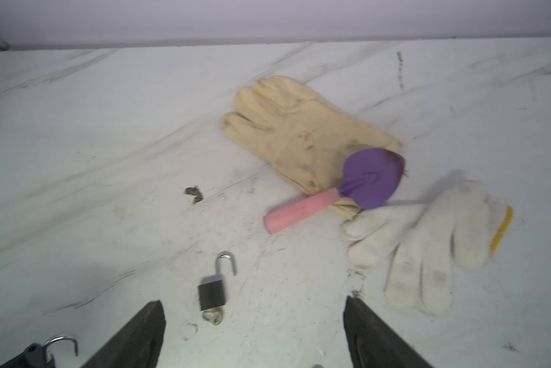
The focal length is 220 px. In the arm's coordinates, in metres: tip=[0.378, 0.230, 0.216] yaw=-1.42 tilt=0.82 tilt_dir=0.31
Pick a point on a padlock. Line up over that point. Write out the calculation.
Padlock: pixel (211, 291)
Where the gripper would land: (274, 283)
Gap right in the image ≈ -0.079 m
Gap up in the image ≈ -0.009 m
Image right, in the arm's axes = (cos(yaw), sin(yaw)) = (cos(-1.42), sin(-1.42)) = (0.150, -0.989)
Image up, in the arm's axes = (-sin(yaw), cos(yaw)) = (0.989, 0.150)
Move = gap right × image right + gap up × image up = -0.079 × (0.150, -0.989) + (-0.009) × (0.989, 0.150) = (-0.021, 0.077) m
Target = tip + move = (0.378, 0.230) + (-0.021, 0.077) = (0.357, 0.307) m
Length of the move = √((-0.021)² + 0.077²) = 0.080 m
Lined up already (within 0.02 m)? 0.080 ≥ 0.02, so no
